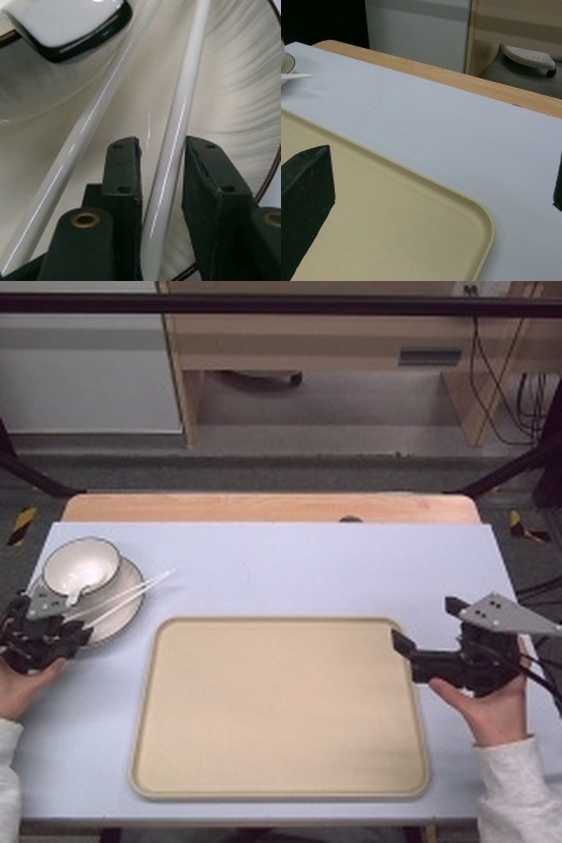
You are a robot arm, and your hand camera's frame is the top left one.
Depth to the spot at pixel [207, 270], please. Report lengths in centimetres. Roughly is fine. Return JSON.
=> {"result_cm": 8}
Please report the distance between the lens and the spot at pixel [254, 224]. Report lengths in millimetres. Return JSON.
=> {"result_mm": 67}
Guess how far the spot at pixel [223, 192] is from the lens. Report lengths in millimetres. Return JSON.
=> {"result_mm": 72}
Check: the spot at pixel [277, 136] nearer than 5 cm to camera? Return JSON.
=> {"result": false}
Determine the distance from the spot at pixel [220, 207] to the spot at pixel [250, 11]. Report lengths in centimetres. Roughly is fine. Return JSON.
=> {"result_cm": 10}
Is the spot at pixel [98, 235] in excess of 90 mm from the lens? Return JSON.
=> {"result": false}
